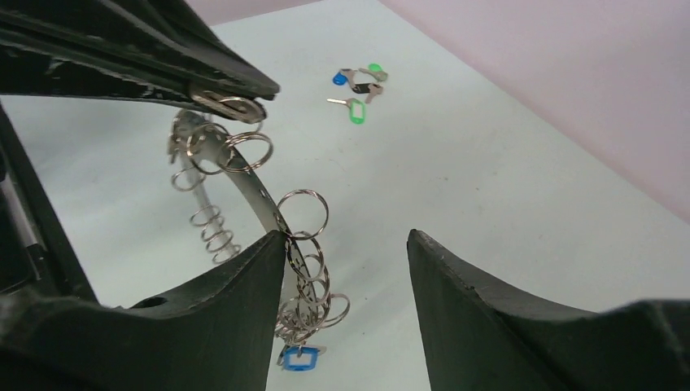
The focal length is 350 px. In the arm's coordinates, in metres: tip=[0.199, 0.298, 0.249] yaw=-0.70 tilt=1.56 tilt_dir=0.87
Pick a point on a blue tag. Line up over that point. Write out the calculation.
Blue tag: at (305, 356)
Where the gripper would land: (313, 366)
Error right in the image ≈ -0.008 m
Error up in the image ≈ 0.008 m
Image right, in the arm's axes = (cos(yaw), sin(yaw)) = (cos(-0.70), sin(-0.70)) = (0.765, -0.644)
Image up, in the arm's axes = (-sin(yaw), cos(yaw)) = (0.644, 0.765)
Move = error right × image right + error up × image up = -0.008 × (0.765, -0.644) + 0.008 × (0.644, 0.765) = (-0.001, 0.011) m
Goal = tip + move = (0.199, 0.298) + (-0.001, 0.011) = (0.198, 0.309) m
Length of the move = √((-0.001)² + 0.011²) = 0.011 m
Lined up to begin with (within 0.02 m)? 0.011 < 0.02, so yes
